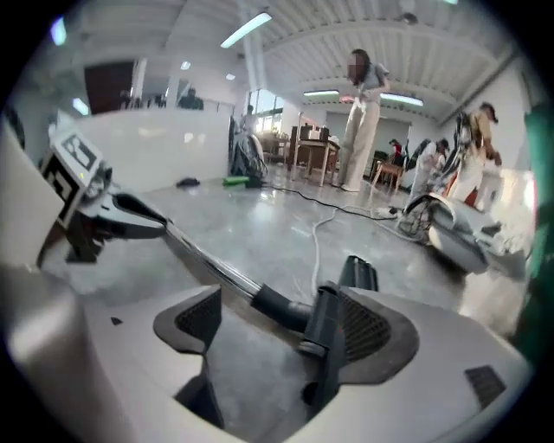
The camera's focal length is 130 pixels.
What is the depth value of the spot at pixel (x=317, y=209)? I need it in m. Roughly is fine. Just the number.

0.61

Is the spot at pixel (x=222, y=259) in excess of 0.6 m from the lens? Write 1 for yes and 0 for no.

0

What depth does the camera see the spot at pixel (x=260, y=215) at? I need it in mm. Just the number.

505

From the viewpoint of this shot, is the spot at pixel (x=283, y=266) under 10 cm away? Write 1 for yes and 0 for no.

0

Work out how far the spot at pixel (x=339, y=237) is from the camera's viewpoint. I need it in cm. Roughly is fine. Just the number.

40

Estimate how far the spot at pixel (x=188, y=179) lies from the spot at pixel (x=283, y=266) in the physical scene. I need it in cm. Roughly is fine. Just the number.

103

